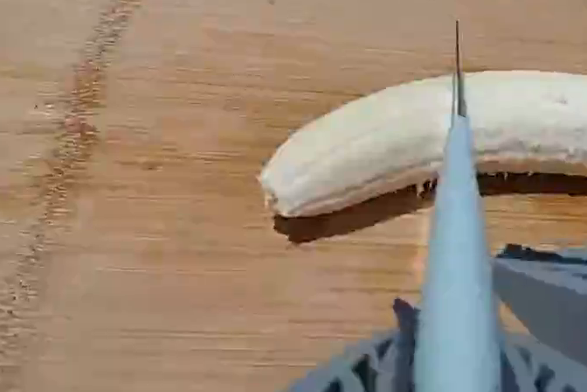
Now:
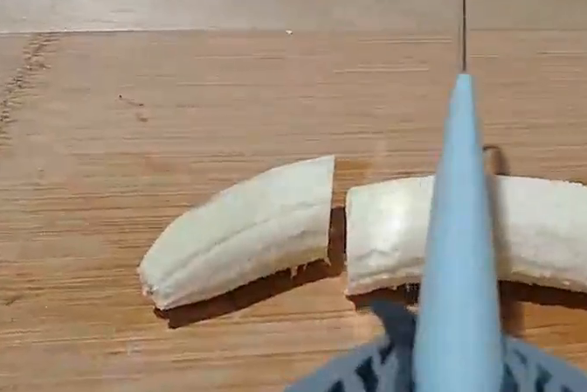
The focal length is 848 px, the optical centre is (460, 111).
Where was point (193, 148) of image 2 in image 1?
[324, 35]
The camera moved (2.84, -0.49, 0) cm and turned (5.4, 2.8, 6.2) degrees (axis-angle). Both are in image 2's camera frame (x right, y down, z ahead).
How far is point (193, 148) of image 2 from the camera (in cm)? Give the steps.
Match in image 1: (324, 35)
Lens distortion: small
Corrected for the turn = (324, 35) rotated by (-5.4, -2.8, -6.2) degrees = (279, 132)
Shift in x = 279 − 193 = 86 px
Pixels from centre = 279 − 460 = -181 px
Depth = (focal length × move right − pixels from centre × move ahead) / shift = (848 × 2.84 − (-181) × 0) / 86 = (2408.32 − 0) / 86 = 2408.32 / 86 = 28.0 cm
